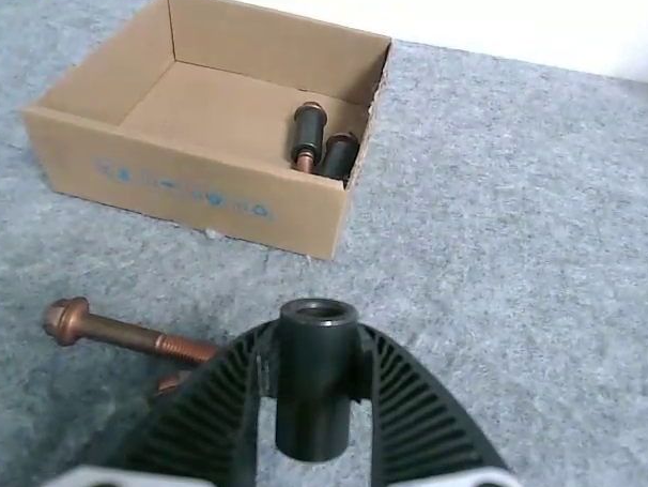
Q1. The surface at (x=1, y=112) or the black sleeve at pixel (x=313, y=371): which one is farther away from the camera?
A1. surface at (x=1, y=112)

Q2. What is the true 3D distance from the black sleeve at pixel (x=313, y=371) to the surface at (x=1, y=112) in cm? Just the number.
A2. 29.0

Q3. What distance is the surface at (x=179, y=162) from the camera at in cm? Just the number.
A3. 21.9

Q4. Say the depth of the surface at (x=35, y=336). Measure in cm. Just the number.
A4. 20.3

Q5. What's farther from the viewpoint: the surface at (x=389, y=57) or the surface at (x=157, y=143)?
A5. surface at (x=389, y=57)

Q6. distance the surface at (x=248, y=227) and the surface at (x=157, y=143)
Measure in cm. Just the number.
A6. 5.6

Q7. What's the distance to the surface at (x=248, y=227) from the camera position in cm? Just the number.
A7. 24.0

